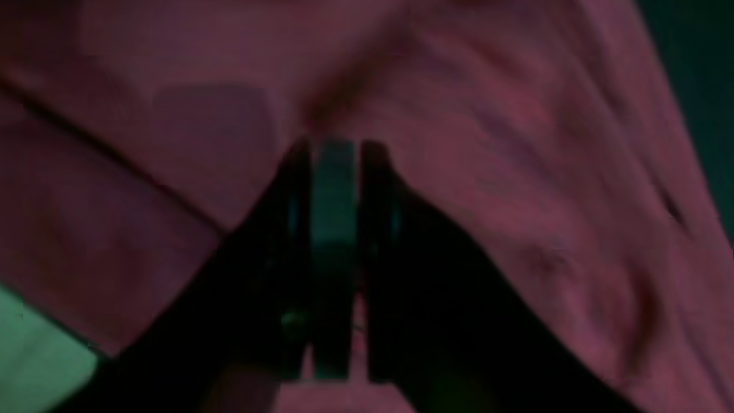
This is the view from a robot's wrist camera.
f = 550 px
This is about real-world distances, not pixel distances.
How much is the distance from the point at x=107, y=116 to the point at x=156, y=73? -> 1.9cm
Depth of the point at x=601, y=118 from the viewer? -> 19.7cm
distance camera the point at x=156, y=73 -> 15.2cm
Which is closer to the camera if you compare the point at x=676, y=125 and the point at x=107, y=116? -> the point at x=107, y=116
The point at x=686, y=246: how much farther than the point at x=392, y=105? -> 6.5cm
